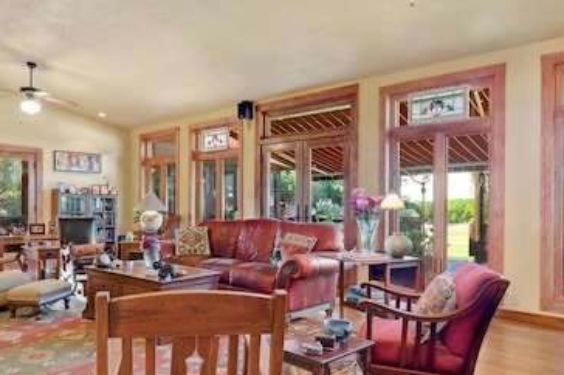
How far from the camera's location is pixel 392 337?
8.87 feet

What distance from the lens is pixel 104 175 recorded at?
29.1 feet

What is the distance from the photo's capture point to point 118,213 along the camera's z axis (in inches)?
355

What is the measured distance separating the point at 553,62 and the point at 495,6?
1.06 m

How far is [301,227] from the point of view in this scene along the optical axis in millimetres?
5067

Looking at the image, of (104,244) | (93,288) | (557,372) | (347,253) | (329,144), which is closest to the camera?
(557,372)

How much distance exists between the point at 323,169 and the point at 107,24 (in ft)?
11.4

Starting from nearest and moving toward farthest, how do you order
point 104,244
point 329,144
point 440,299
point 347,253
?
point 440,299 < point 347,253 < point 329,144 < point 104,244

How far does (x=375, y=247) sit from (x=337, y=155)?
4.66 feet

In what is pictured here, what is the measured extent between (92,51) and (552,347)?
600cm

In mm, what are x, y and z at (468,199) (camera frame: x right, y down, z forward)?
(2117, 148, 5309)

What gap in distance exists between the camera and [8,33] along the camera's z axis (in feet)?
17.0

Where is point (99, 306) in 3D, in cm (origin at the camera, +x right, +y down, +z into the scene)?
(-46, 30, 102)

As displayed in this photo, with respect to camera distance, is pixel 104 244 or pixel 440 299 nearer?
pixel 440 299

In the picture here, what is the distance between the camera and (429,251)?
5505mm

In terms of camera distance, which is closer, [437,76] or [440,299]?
[440,299]

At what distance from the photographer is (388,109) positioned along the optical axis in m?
5.79

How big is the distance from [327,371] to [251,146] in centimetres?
532

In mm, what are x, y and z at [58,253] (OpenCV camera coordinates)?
(-2832, 830, 5132)

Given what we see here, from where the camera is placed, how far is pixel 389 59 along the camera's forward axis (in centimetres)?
535

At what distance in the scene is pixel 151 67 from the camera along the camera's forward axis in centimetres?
600

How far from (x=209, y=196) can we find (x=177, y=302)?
700 cm

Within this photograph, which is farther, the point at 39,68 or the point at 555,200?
the point at 39,68
